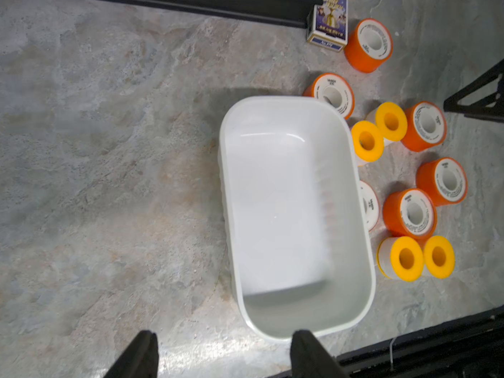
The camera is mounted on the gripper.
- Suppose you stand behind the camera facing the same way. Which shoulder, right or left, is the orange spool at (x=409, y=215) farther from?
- Left.
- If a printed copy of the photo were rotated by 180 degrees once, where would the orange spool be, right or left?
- Left.
